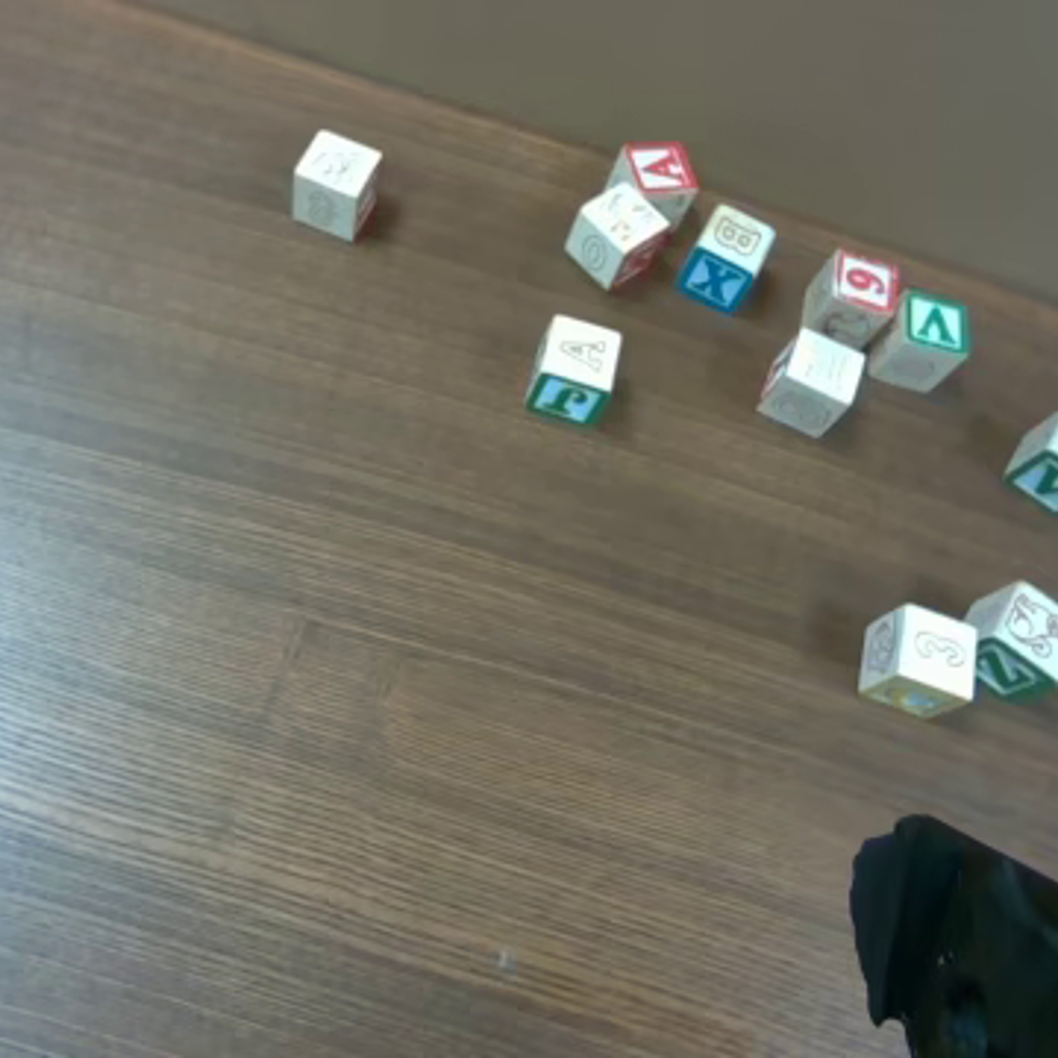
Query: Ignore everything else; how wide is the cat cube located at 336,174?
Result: 0.036 meters
